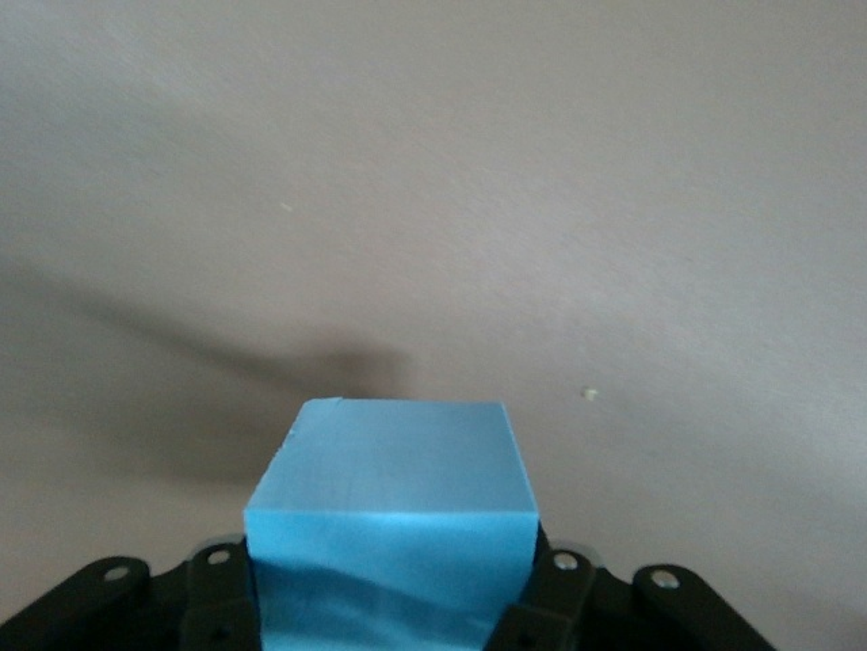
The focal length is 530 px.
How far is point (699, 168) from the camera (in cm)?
21.7
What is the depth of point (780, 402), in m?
0.248
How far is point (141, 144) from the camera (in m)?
0.176
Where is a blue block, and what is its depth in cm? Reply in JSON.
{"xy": [393, 514], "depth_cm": 10.5}
